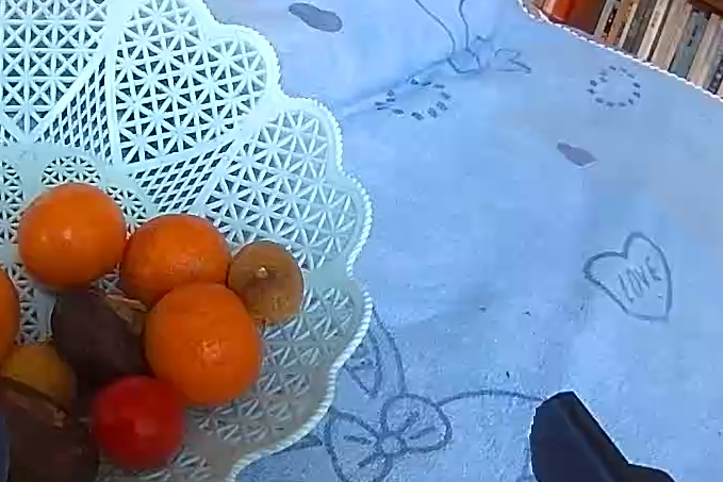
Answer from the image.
- Give me the width of the red cherry tomato located at (135,414), please. A rough figure will do. Use a full sentence.
- The estimated width of the red cherry tomato located at (135,414) is 3 centimetres.
- depth from camera for the red cherry tomato located at (135,414)
A rough figure will do. Use a full sentence.
- Seen from the camera, the red cherry tomato located at (135,414) lies at a depth of 17 centimetres.
